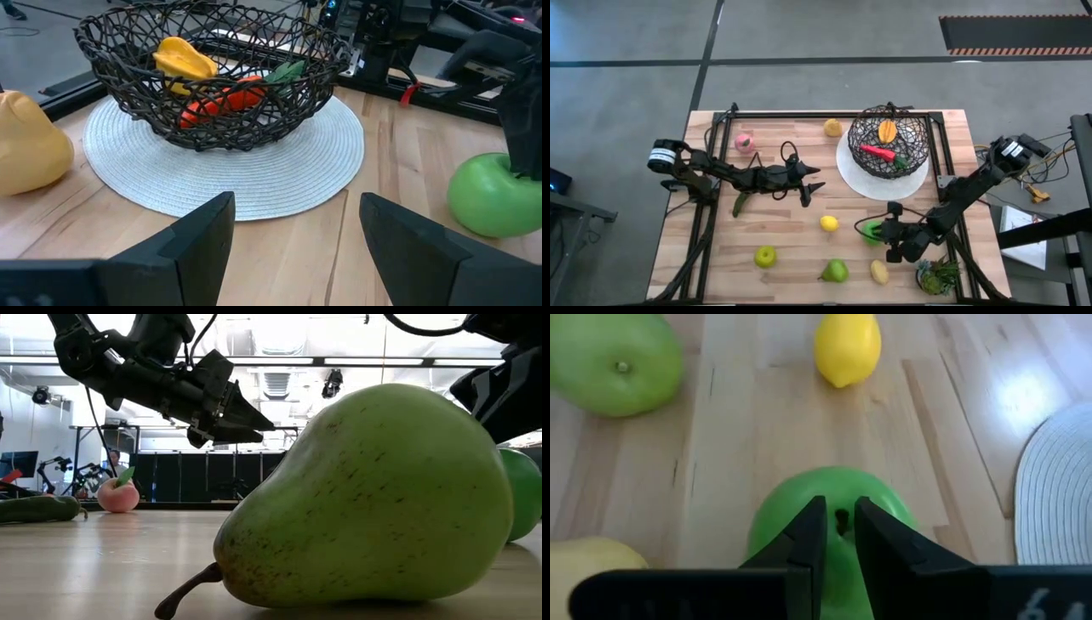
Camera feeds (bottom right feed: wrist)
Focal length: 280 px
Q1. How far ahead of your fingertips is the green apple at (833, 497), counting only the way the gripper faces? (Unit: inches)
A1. 0.3 inches

